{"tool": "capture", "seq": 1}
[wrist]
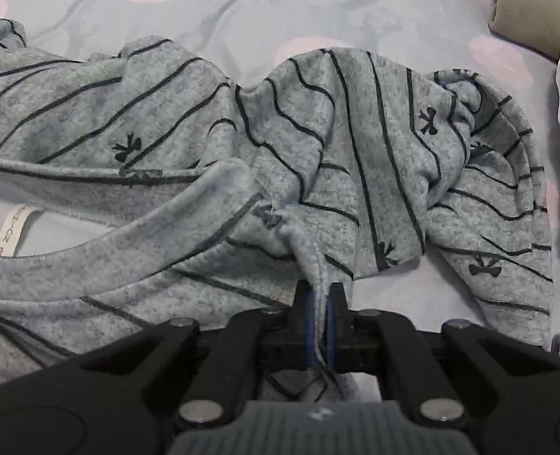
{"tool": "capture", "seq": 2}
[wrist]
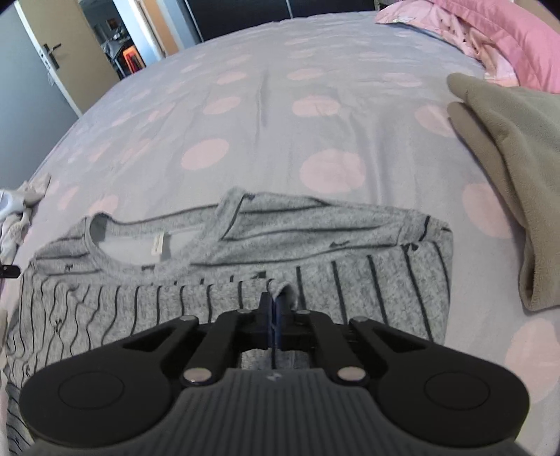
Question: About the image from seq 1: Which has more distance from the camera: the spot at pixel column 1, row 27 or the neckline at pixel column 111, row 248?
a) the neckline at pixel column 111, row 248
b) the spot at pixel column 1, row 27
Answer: b

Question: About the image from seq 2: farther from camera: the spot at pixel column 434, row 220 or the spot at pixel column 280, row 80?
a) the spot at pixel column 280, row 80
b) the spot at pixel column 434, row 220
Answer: a

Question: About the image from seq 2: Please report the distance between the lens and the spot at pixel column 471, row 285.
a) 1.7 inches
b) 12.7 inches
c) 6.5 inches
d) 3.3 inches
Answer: c

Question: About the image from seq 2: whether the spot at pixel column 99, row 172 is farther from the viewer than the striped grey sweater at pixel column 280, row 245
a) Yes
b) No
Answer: a

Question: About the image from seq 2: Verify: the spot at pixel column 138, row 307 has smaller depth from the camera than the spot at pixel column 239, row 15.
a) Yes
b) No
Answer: a

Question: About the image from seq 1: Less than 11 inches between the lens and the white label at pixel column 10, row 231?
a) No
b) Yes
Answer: b

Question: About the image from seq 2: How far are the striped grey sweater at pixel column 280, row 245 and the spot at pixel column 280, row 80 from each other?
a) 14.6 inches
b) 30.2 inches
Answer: a

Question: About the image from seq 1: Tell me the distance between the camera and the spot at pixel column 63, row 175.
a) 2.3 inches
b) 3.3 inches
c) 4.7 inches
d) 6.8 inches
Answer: d

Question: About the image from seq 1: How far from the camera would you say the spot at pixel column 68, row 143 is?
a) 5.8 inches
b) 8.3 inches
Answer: b

